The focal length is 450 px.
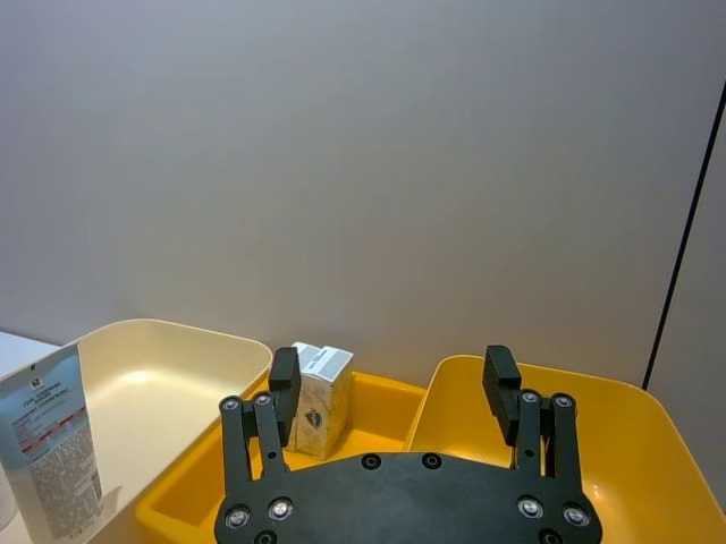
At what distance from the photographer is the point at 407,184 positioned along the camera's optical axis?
43.4cm

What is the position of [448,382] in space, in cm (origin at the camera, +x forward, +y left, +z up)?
(46.2, -8.7, -11.5)

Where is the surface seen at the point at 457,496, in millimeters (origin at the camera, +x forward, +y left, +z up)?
(110, -23, -56)

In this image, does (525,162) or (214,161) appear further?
(214,161)

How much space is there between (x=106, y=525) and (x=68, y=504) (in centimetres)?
5.4

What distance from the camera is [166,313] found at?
593 mm

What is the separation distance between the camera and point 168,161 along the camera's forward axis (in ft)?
1.69

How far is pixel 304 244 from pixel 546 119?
0.879ft

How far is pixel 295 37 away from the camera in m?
0.42

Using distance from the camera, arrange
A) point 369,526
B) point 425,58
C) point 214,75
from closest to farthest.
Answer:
point 369,526 < point 425,58 < point 214,75

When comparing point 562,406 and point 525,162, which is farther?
point 525,162

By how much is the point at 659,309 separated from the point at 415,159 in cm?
25.8

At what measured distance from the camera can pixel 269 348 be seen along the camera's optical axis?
1.817 ft

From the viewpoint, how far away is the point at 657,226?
0.37 meters

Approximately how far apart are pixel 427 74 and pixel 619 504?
443mm

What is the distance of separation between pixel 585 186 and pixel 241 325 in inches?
16.23

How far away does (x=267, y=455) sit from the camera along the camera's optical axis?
0.432ft

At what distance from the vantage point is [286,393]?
15.2 centimetres

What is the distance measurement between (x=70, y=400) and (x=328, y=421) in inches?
8.86

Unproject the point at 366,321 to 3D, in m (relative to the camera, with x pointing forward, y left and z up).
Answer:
(0.496, -0.003, -0.055)

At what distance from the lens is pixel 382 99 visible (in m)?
0.42

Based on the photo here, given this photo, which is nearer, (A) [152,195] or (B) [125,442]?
(B) [125,442]

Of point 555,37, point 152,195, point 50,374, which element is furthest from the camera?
point 152,195
